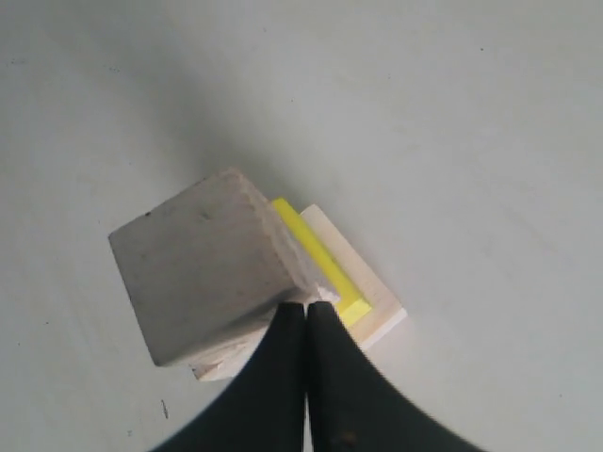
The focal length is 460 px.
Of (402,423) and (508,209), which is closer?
(402,423)

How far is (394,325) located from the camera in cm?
31.5

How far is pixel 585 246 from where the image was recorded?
302 millimetres

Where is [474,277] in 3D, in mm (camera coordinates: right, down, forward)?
(117, 47, 314)

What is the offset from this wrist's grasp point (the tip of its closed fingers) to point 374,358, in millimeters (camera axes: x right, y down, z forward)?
(49, 69, 197)

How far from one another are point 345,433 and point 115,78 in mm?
450

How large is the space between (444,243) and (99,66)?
1.187 ft

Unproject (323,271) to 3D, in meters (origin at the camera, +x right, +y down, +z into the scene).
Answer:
(0.010, 0.027, 0.197)

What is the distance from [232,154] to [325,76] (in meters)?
0.101

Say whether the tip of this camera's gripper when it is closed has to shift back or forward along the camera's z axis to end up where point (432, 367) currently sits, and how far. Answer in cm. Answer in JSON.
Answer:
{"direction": "forward", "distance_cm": 18.6}

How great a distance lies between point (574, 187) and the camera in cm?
31.3

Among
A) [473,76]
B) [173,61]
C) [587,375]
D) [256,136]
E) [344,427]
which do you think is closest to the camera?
[344,427]

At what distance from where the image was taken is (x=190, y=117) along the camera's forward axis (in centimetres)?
41.1

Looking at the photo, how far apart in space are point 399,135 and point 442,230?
0.081 meters

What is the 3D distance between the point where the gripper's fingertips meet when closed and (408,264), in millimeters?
221

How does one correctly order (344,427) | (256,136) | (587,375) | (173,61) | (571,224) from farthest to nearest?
1. (173,61)
2. (256,136)
3. (571,224)
4. (587,375)
5. (344,427)

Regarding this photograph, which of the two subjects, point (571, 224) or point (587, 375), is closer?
point (587, 375)

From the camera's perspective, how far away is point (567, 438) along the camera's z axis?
0.276 m

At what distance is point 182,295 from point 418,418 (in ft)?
0.224

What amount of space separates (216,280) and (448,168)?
0.262 metres

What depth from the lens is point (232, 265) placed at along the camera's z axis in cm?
11.6

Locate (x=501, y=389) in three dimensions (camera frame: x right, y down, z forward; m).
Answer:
(0.126, 0.114, 0.292)

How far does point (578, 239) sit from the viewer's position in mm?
304

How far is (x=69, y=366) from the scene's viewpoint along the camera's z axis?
37.8cm

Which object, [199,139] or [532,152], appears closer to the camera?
[532,152]

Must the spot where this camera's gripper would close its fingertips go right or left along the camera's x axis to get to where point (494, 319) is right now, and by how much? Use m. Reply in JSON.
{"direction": "right", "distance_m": 0.124}

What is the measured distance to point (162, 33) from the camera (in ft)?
1.461
